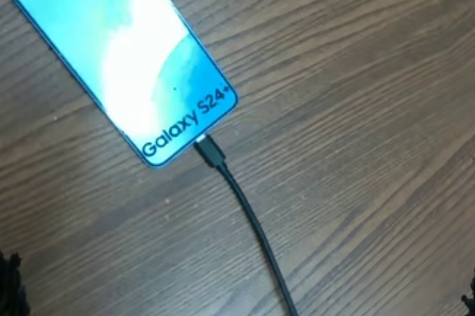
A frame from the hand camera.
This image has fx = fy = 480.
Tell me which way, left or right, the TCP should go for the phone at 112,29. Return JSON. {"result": "left"}
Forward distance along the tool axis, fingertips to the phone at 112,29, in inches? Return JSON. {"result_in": 8.4}
